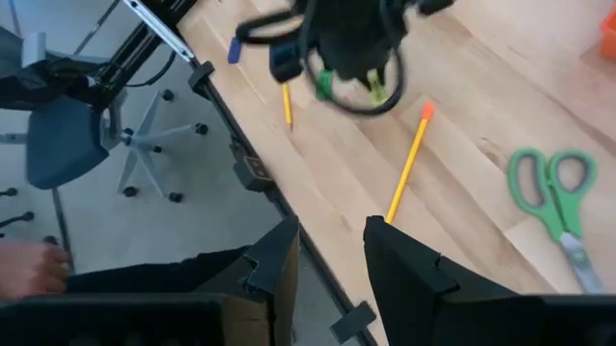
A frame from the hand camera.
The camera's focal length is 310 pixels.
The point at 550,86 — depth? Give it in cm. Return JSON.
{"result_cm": 35.0}
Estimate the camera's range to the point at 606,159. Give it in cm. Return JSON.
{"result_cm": 31.7}
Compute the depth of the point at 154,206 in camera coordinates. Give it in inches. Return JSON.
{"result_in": 70.4}
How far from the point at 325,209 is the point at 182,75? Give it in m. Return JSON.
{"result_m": 1.765}
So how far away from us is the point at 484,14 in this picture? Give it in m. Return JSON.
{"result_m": 0.394}
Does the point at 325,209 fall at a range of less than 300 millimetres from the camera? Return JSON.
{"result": false}
